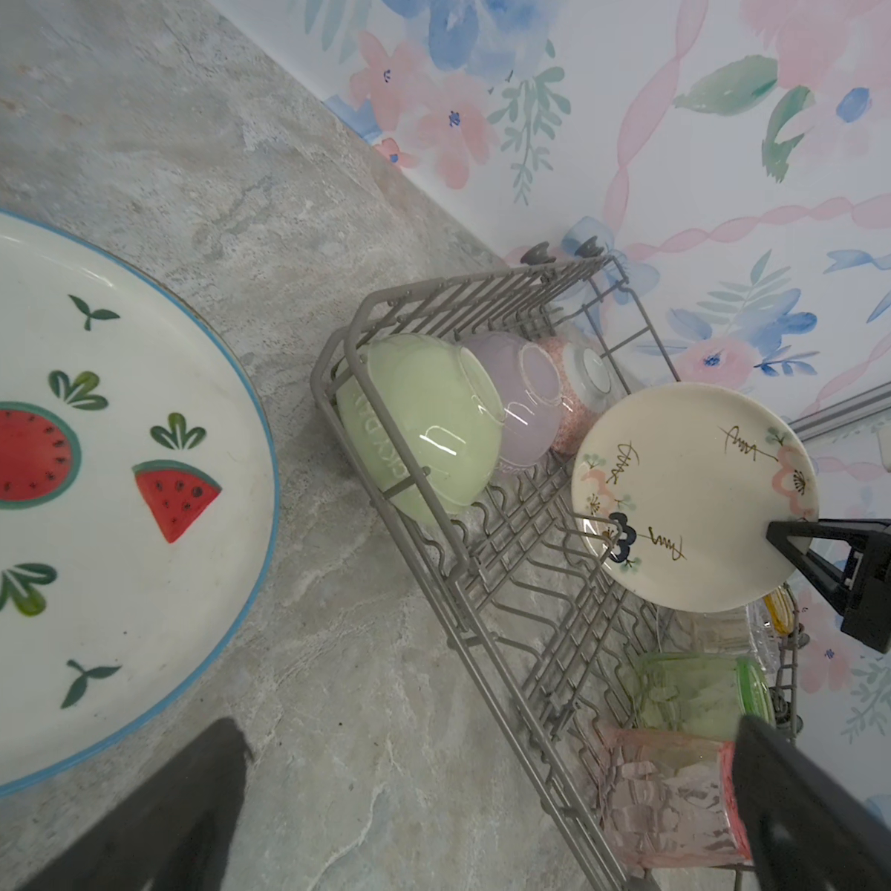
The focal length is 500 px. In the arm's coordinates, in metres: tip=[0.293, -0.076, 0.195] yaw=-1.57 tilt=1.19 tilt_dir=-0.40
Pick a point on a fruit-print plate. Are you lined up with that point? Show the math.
Fruit-print plate: pixel (33, 508)
Spot straight below the gripper: (177, 776)
Error right in the image ≈ -0.080 m
Error up in the image ≈ 0.077 m
Image right, in the arm's axes = (cos(yaw), sin(yaw)) = (cos(-1.57), sin(-1.57)) = (0.001, -1.000)
Image up, in the arm's axes = (-sin(yaw), cos(yaw)) = (1.000, 0.001)
Move = error right · image right + error up · image up = -0.080 · (0.001, -1.000) + 0.077 · (1.000, 0.001) = (0.077, 0.080) m
Goal = tip + move = (0.293, -0.076) + (0.077, 0.080) = (0.370, 0.004) m
Length of the move = √(0.077² + 0.080²) = 0.111 m
Lined up (within 0.02 m)? 0.111 ≥ 0.02, so no
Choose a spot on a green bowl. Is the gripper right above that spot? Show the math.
Green bowl: pixel (428, 376)
Spot straight below the gripper: (177, 776)
Error right in the image ≈ 0.045 m
Error up in the image ≈ 0.169 m
Image right, in the arm's axes = (cos(yaw), sin(yaw)) = (cos(-1.57), sin(-1.57)) = (0.001, -1.000)
Image up, in the arm's axes = (-sin(yaw), cos(yaw)) = (1.000, 0.001)
Move = error right · image right + error up · image up = 0.045 · (0.001, -1.000) + 0.169 · (1.000, 0.001) = (0.169, -0.045) m
Goal = tip + move = (0.293, -0.076) + (0.169, -0.045) = (0.462, -0.121) m
Length of the move = √(0.169² + (-0.045)²) = 0.175 m
Lined up (within 0.02 m)? 0.175 ≥ 0.02, so no
